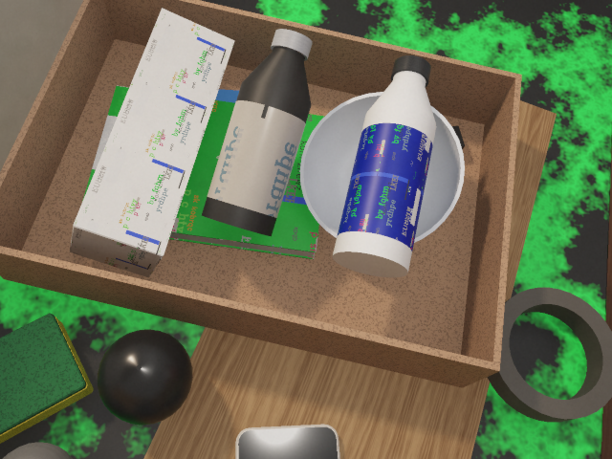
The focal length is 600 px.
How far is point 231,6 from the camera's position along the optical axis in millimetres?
616

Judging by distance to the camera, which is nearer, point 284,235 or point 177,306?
point 177,306

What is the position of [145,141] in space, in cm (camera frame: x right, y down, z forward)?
(-12.2, -6.8, 45.3)

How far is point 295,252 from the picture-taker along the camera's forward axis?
500 millimetres

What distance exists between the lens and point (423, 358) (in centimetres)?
42.4

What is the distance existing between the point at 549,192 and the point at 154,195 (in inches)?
14.27

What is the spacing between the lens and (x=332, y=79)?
569 millimetres

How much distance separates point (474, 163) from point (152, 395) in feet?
1.166

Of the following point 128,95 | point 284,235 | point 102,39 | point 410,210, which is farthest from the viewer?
point 102,39

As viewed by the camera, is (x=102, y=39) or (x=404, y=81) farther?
(x=102, y=39)

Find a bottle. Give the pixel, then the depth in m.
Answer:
(262, 139), 0.436 m

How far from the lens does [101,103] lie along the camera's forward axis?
54.9cm

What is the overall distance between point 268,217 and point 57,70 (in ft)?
0.691

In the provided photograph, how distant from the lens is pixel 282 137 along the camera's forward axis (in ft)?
1.445

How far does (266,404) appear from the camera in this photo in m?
0.461

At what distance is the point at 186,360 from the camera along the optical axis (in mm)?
423

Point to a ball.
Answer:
(144, 377)

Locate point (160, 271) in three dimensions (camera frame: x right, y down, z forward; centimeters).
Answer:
(-12.1, 3.4, 49.1)

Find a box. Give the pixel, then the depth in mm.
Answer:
[152, 147], 454 mm

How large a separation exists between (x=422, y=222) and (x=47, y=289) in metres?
0.308
